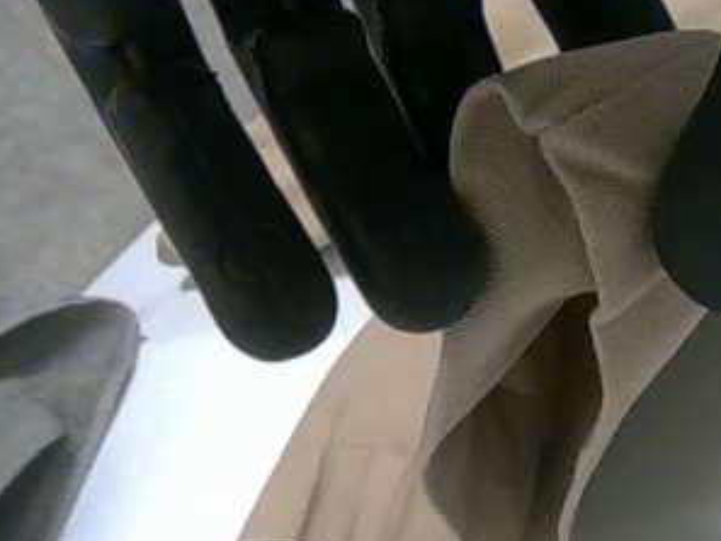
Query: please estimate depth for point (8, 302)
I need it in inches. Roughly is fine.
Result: 28 inches.
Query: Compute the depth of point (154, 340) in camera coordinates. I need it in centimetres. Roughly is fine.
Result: 54 centimetres.
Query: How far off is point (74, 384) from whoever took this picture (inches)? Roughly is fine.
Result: 20 inches.
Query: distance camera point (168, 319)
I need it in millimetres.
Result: 548 millimetres.
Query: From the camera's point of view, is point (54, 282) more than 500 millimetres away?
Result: Yes.
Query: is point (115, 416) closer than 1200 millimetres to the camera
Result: Yes.
